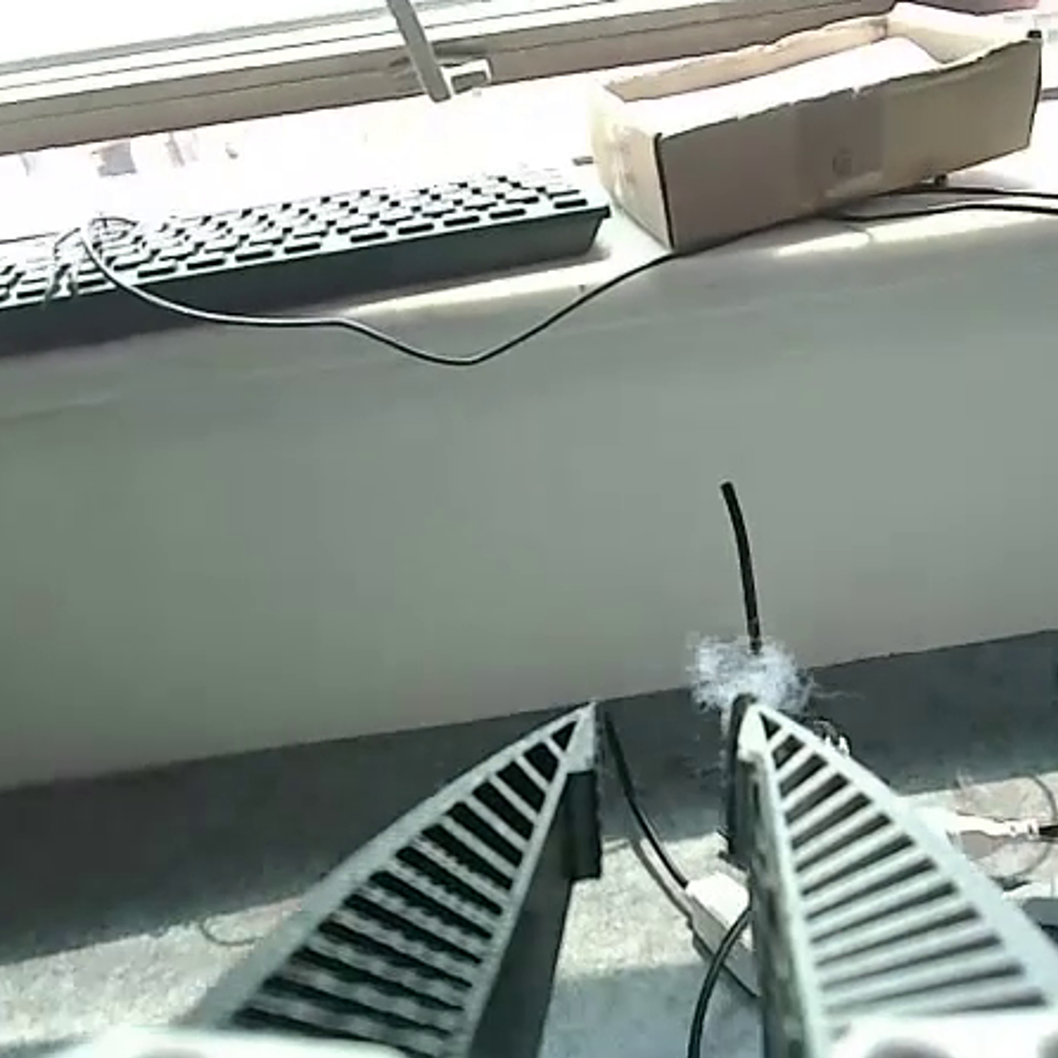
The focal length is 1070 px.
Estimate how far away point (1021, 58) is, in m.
0.506
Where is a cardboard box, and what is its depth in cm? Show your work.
Location: (717, 148)
Edge pixels: (602, 179), (1040, 59)
Size in the image = sqrt((1040 - 602)**2 + (179 - 59)**2) = 454 px
Actual size ~ 21.5 cm
Distance = focal length * actual size / size in the image = 1070 * 21.5 / 454 = 50.7 cm
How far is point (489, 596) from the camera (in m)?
0.573
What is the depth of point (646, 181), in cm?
48.3
